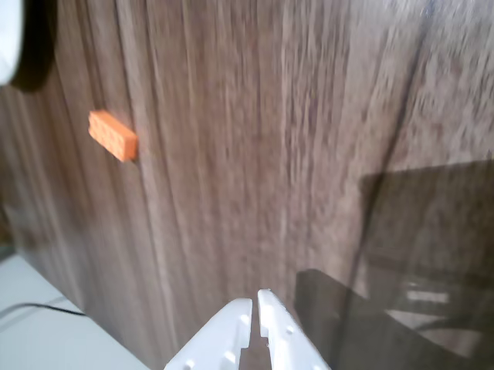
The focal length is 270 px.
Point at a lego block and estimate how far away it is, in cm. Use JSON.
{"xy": [113, 136], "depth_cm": 16.9}
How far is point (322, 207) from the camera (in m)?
0.112
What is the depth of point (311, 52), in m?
0.096
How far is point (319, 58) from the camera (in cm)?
9.5
